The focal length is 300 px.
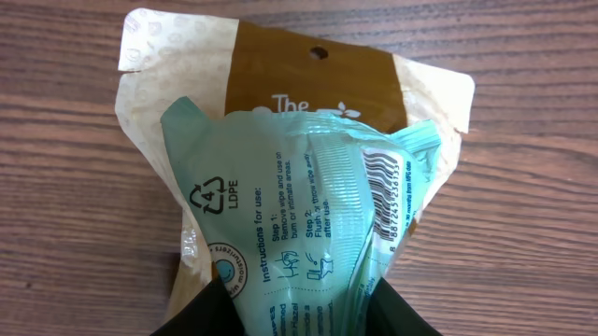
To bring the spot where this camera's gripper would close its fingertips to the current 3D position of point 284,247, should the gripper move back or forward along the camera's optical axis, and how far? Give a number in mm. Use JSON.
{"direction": "back", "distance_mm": 22}

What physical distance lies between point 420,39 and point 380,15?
0.070 feet

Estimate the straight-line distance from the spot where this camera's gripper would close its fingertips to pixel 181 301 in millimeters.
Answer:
91

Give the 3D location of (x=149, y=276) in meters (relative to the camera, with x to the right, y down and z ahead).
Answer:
(-0.079, 0.057, 0.158)

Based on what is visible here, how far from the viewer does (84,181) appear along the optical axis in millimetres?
147

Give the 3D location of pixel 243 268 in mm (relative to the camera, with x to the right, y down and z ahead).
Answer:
(-14, 24, 72)

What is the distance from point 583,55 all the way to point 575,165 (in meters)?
0.053

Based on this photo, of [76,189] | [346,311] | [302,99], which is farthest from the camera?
[76,189]

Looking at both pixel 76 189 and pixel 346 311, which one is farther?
pixel 76 189

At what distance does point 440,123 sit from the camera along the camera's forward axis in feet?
0.461

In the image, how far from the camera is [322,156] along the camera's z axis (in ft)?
0.273

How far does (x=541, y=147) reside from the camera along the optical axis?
15.1 cm

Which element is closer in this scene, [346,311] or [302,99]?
[346,311]

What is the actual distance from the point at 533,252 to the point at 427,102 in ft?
0.339

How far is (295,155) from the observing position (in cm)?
8.3

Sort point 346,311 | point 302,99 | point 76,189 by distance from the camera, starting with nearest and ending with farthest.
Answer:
point 346,311
point 302,99
point 76,189

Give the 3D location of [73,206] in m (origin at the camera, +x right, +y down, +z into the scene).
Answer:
(-0.113, 0.019, 0.150)

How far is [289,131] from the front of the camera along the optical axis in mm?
88

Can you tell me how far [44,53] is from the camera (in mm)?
136

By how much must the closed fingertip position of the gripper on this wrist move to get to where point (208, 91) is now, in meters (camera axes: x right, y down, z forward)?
(-0.040, -0.069, 0.041)

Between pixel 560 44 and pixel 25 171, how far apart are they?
0.263m

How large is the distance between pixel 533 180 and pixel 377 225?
12.4 cm

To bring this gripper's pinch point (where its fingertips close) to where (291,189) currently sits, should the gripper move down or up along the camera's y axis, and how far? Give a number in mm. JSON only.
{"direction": "up", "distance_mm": 28}

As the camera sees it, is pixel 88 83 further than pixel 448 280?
No

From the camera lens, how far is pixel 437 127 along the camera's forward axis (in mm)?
140

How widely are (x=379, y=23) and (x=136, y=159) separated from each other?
0.131 meters

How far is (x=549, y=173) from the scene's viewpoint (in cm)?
15.3
